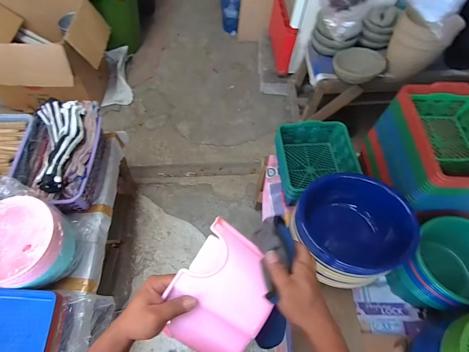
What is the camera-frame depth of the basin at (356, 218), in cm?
81.3
